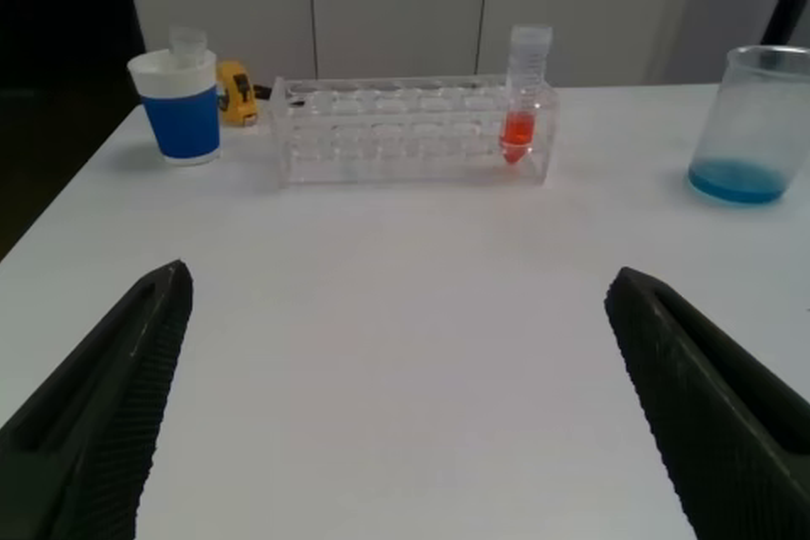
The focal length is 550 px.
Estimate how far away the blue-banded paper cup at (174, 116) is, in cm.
50.8
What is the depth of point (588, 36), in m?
1.119
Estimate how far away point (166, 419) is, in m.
0.285
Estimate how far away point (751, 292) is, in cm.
34.9
